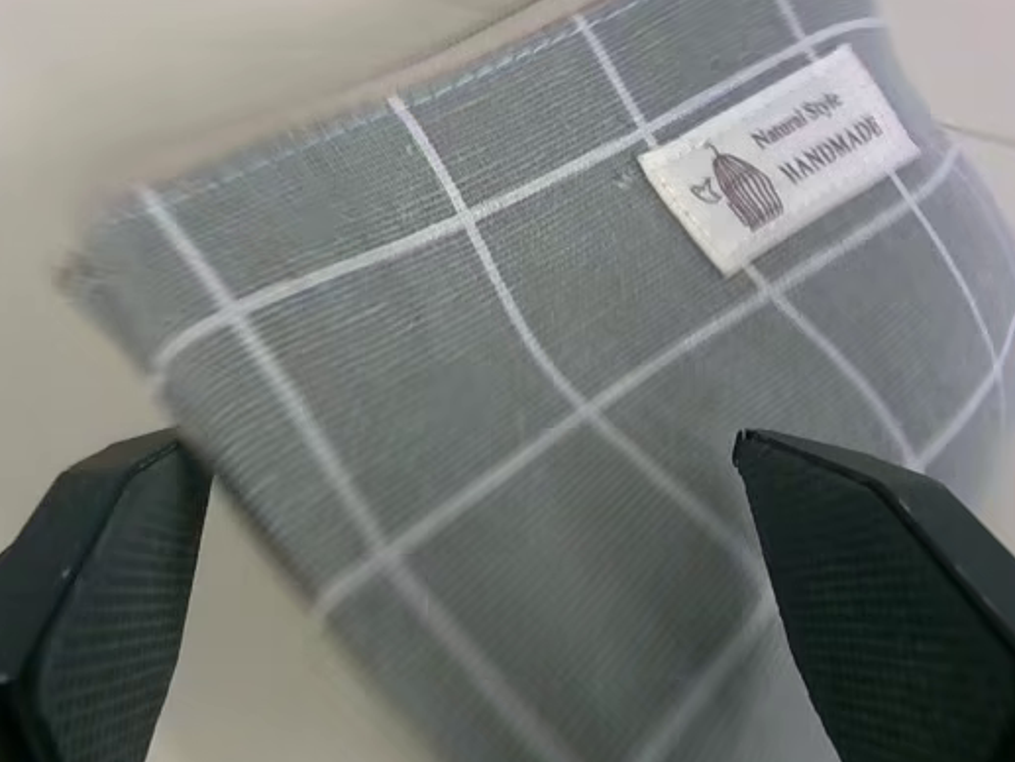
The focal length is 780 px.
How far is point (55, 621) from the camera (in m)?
0.060
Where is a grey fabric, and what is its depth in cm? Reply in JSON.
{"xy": [430, 323], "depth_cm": 10.4}
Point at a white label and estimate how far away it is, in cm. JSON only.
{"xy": [809, 142], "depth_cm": 13.2}
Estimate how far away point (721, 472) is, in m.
0.109
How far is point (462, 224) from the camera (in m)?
0.110
